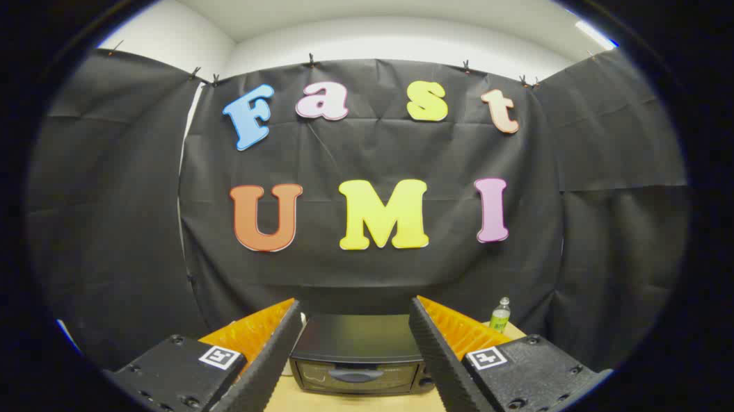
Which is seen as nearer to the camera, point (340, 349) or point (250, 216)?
point (340, 349)

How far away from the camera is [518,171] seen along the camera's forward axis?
880 mm

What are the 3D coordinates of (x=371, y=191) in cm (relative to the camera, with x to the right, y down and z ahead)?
(1.6, -6.5, 86.5)

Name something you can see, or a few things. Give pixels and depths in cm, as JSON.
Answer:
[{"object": "small bottle", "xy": [500, 315], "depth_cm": 52.4}, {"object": "curved door handle", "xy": [356, 374], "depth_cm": 31.4}]

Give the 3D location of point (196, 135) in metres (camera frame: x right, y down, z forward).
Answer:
(-0.792, -0.392, 0.769)

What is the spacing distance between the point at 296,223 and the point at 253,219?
6.90 inches

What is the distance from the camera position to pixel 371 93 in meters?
0.910

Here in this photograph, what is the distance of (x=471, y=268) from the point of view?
825 mm

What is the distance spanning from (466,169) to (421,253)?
0.451m

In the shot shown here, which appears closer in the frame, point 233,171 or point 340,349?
point 340,349

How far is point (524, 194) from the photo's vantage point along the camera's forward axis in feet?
2.885

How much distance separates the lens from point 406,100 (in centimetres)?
92.3

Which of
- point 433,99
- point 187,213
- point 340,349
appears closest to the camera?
point 340,349

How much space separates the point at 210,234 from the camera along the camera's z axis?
74.0cm

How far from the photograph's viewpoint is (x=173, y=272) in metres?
0.615

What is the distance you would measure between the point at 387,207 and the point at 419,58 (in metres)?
0.988

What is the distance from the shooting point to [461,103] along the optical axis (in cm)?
94.9

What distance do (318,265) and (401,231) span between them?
1.146 ft
